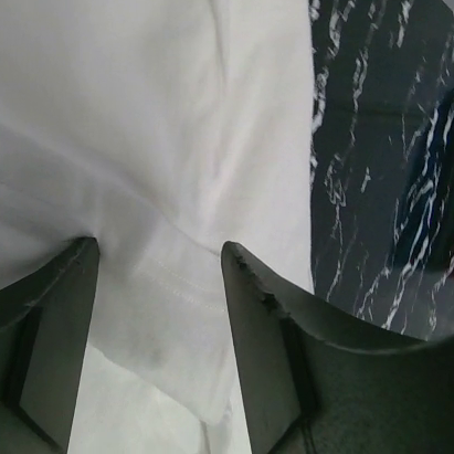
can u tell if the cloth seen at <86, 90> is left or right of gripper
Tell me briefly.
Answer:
Measured against the claw, the cloth seen at <86, 90> lies left.
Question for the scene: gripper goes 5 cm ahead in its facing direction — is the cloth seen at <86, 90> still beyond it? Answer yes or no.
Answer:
No
